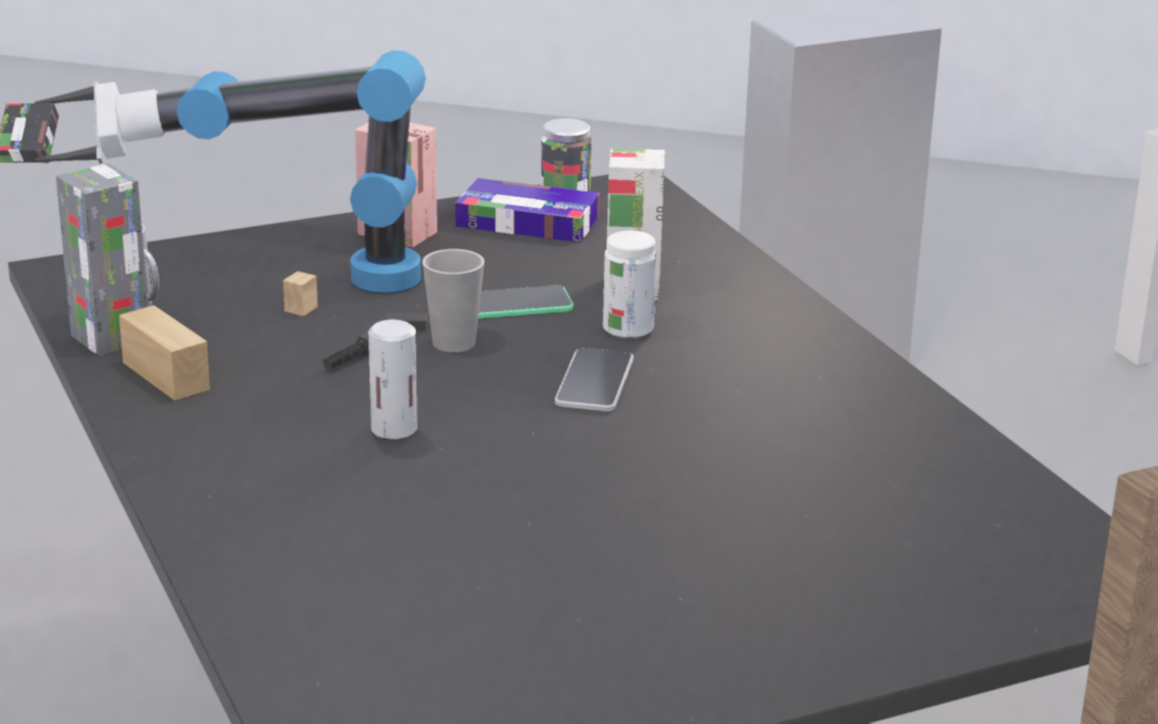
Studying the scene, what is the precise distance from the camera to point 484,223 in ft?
9.876

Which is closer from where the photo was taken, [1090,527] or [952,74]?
[1090,527]

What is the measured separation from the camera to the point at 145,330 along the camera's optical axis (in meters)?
2.542

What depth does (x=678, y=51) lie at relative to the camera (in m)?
5.734

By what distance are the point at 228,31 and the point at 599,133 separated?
1.154 m

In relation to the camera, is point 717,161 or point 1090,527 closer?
point 1090,527

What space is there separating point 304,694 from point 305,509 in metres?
0.347

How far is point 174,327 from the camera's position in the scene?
2.553m

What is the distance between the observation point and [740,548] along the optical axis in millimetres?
2241

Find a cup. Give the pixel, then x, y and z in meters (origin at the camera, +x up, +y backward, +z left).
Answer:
(453, 297), at (0.081, -2.614, 0.156)

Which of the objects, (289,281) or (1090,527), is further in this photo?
(289,281)

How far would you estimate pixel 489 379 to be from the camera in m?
2.589

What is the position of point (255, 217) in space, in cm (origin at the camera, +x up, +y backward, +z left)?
(35.7, -519.8, 80.1)

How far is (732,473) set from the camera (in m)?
2.388

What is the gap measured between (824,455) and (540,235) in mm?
718

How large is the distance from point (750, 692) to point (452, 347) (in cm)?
79.8

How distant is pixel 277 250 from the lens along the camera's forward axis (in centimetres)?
293.7

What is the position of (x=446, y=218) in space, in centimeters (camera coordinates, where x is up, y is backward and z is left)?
(20.9, -305.3, 19.3)

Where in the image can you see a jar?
(566, 155)
